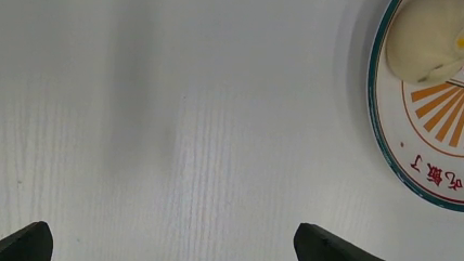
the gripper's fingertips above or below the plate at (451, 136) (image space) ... below
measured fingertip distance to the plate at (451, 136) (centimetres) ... 27
